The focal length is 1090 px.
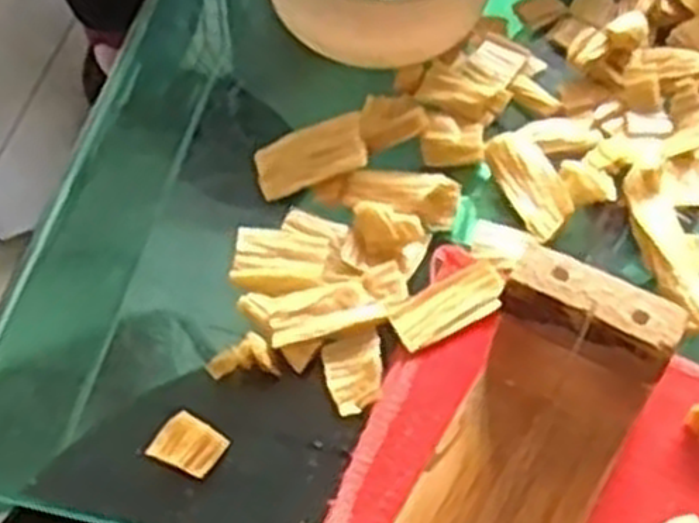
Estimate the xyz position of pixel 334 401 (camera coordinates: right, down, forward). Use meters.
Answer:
(-0.005, 0.054, 0.423)

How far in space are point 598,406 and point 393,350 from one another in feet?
0.276

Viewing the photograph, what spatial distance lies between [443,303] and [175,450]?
4.72 inches

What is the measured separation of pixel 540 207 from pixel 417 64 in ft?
0.300

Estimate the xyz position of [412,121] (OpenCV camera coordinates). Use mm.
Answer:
(29, -62, 491)

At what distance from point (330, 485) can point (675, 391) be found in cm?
14.1

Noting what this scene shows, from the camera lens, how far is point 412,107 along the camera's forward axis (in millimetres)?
494

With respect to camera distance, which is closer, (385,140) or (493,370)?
(493,370)

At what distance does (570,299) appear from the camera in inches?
14.07

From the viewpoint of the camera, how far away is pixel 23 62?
1.132m

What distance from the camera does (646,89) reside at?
501mm

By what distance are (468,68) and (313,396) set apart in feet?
0.598

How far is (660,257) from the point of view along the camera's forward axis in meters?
0.456

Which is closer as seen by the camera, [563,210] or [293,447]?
[293,447]

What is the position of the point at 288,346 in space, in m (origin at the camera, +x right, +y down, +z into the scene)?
(-0.023, 0.033, 0.429)

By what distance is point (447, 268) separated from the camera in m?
0.455

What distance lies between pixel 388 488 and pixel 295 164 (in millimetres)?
153

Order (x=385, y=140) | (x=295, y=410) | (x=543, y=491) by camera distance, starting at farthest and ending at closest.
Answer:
1. (x=385, y=140)
2. (x=295, y=410)
3. (x=543, y=491)

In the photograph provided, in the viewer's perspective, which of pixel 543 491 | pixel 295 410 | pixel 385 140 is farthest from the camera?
pixel 385 140

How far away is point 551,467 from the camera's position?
39.2 cm

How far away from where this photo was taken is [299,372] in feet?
1.415

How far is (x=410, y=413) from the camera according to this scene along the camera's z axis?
1.369 feet
